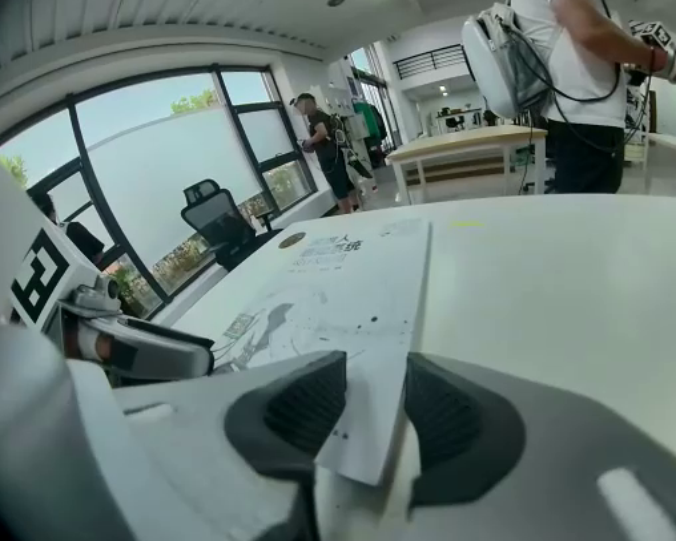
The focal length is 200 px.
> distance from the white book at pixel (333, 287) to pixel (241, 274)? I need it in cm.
22.8cm
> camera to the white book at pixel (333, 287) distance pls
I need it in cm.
16.9cm
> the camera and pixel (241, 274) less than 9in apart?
no
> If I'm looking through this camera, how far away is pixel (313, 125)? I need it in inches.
69.3in
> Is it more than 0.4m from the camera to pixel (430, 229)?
no
